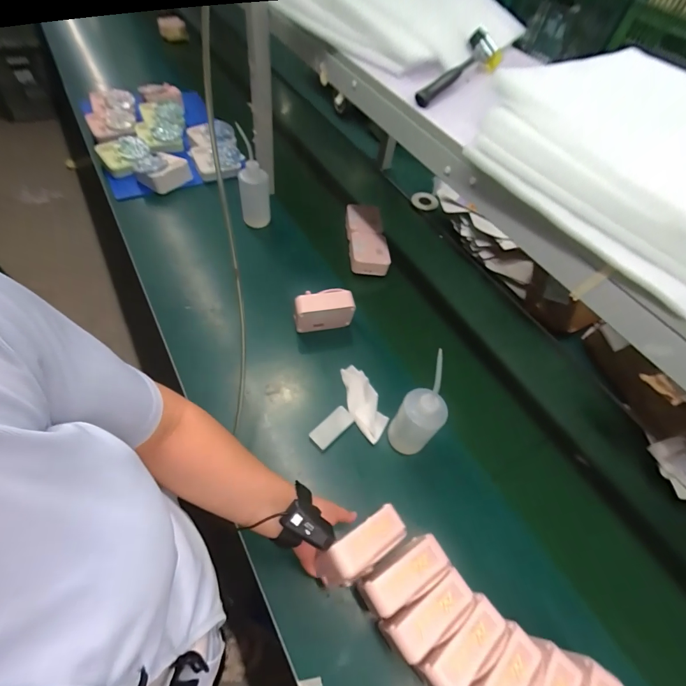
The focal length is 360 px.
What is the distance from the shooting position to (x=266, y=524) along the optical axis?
0.438 meters

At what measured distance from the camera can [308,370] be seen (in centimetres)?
75.7

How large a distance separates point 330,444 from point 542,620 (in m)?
0.427

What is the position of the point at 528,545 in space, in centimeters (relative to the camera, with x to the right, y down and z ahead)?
(30.8, 33.5, 59.0)

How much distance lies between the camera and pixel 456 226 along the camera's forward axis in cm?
102.7

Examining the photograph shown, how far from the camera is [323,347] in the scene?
79.8 centimetres

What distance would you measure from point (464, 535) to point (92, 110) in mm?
1551

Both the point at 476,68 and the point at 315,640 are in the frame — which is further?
the point at 476,68

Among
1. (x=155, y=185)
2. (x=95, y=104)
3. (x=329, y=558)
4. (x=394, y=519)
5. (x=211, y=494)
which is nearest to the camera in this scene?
(x=211, y=494)

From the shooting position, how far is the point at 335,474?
657 millimetres

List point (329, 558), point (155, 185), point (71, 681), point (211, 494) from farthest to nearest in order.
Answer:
point (155, 185), point (329, 558), point (211, 494), point (71, 681)

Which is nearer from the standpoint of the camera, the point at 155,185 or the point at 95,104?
the point at 155,185

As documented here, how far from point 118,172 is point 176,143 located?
195 millimetres

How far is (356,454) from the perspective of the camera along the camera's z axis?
2.227 ft

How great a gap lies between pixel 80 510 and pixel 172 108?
132.0 cm

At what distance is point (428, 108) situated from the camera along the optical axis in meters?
0.526

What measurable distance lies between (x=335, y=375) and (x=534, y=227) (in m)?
0.456

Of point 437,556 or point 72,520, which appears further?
point 437,556

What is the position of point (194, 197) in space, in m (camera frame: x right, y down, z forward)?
(-0.402, -0.391, 0.961)

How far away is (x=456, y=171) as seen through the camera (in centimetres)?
48.9

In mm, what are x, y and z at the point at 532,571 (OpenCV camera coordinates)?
(307, 371, 578)

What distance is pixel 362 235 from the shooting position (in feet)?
3.146

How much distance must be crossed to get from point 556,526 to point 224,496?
531 millimetres
